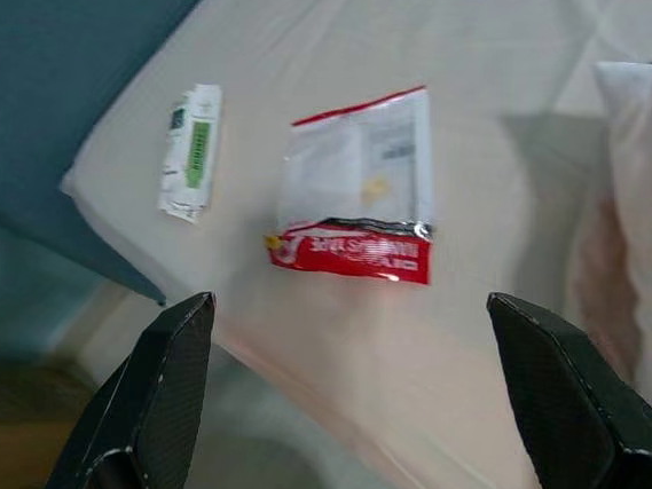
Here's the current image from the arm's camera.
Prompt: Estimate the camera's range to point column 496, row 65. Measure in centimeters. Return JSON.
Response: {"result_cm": 42.8}

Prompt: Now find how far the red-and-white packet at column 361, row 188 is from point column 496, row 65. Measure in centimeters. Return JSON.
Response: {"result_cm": 17.6}

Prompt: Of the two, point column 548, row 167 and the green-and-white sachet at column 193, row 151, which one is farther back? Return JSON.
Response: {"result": "green-and-white sachet at column 193, row 151"}

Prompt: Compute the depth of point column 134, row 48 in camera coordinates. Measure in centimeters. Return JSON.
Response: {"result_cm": 49.9}

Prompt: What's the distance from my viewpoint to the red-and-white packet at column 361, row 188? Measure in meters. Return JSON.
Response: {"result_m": 0.389}

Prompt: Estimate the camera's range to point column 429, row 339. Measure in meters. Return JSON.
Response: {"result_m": 0.320}

